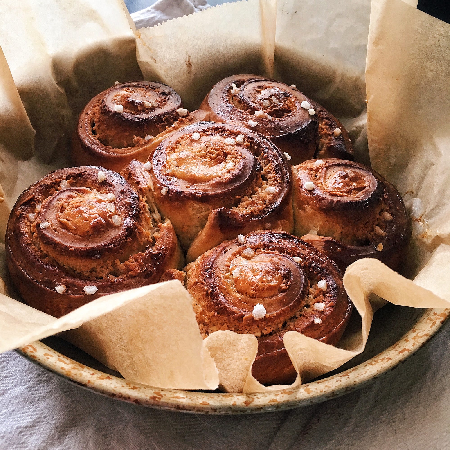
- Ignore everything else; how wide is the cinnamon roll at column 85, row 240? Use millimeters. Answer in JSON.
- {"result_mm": 90}
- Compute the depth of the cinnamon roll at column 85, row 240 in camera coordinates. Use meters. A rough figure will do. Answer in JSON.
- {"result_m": 0.39}
